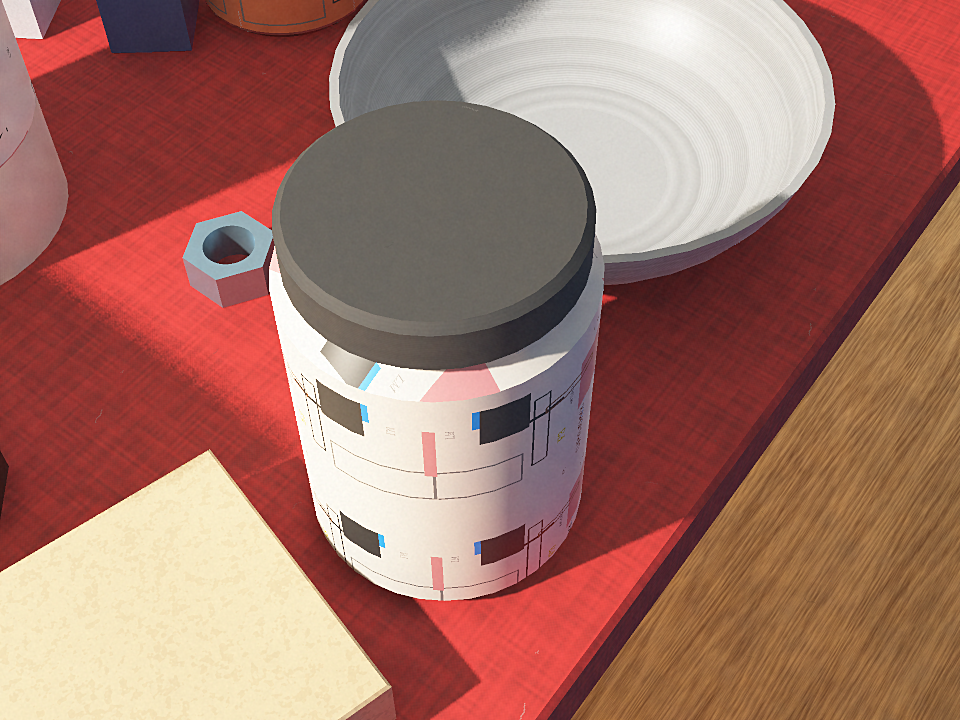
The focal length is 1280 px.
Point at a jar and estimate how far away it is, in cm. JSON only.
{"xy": [439, 341], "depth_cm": 25.2}
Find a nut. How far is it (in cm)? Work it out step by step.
Position in the image: (224, 244)
Opposite edges: (219, 217), (242, 301)
Apparent size = √((242 − 219)² + (301 − 217)²) = 87 px
Actual size ≈ 2.9 cm
Distance from the camera = focal length × actual size / apparent size = 1280 × 2.9 / 87 = 42.7 cm
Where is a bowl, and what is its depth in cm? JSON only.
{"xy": [622, 102], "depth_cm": 45.3}
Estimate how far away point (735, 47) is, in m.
0.438
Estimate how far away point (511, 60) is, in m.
0.457
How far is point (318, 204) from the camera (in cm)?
27.0
